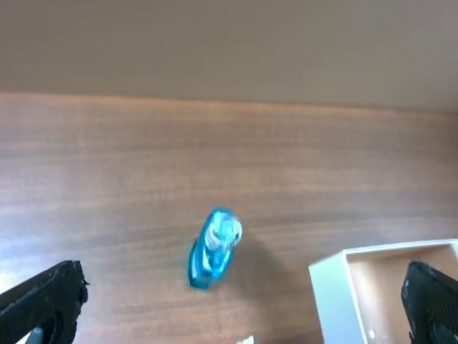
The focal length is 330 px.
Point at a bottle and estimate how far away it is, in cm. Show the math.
Location: (214, 247)
Edge pixels: (196, 241), (232, 258)
Size in pixels = sqrt((232 - 196)**2 + (258 - 241)**2) = 40 px
Actual size ~ 4.2 cm
Distance from the camera = focal length * actual size / size in pixels = 330 * 4.2 / 40 = 34.6 cm
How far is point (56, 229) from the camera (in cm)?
44.3
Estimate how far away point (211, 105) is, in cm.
59.4
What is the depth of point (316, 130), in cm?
62.2
